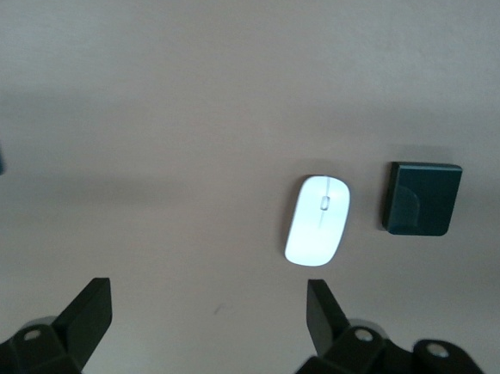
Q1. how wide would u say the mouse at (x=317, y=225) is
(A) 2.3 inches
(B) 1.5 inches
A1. A

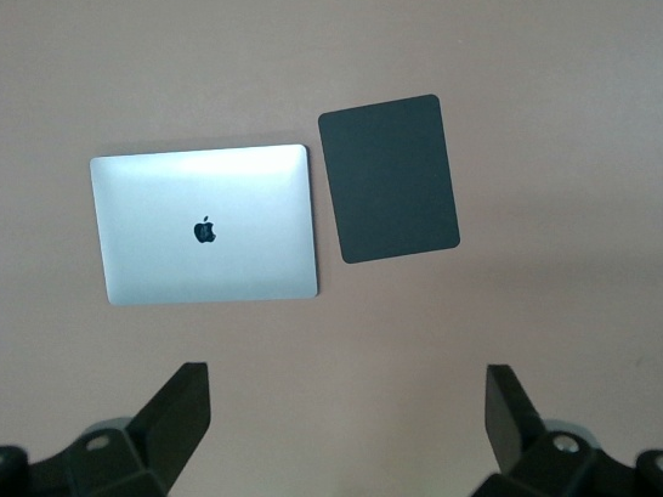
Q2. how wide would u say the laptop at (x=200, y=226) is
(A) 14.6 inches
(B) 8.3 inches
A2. B

